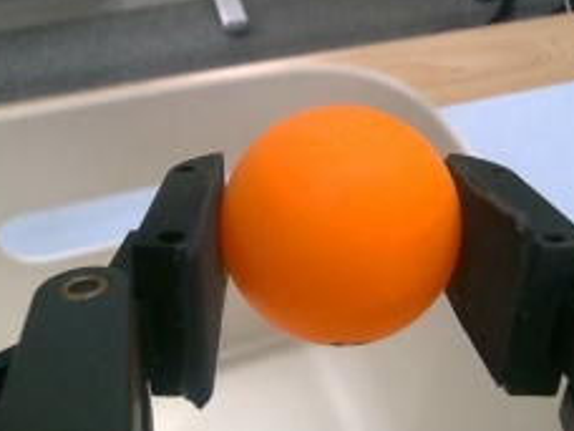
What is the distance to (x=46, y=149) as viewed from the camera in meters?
0.15

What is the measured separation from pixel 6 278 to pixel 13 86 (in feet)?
4.51

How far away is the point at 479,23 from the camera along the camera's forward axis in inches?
66.14

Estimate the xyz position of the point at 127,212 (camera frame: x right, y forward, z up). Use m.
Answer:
(-0.084, 0.289, 0.001)

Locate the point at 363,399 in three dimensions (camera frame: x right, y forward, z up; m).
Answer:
(0.034, 0.238, -0.082)

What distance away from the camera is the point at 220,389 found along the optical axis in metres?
0.25

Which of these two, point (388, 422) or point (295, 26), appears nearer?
point (388, 422)

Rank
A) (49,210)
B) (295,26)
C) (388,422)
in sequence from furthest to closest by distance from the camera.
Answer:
(295,26), (388,422), (49,210)

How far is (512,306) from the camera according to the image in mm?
80

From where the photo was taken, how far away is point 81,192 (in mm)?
170

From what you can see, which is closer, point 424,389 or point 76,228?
point 424,389

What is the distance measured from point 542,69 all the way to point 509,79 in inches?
1.35

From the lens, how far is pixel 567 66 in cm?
45.1

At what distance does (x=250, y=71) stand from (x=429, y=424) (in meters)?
0.14

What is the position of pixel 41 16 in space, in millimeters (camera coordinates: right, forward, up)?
(-681, 1559, 550)

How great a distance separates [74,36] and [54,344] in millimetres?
1626

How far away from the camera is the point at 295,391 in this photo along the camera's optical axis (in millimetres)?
247

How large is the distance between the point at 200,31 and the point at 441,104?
127.9cm

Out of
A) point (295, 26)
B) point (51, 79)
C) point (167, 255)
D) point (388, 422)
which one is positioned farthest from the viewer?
point (295, 26)

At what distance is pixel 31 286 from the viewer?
7.55 inches

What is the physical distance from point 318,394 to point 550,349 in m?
0.18

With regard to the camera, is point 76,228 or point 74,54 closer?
point 76,228

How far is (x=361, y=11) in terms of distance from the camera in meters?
1.68
